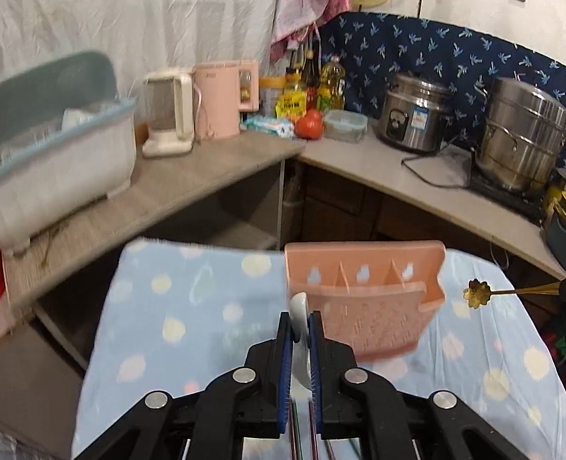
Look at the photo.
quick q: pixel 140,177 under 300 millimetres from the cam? no
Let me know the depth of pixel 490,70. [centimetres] 75.5
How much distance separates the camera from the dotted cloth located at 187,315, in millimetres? 380
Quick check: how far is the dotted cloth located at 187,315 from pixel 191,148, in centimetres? 51.3
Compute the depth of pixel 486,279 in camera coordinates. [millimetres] 435
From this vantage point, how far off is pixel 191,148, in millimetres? 742
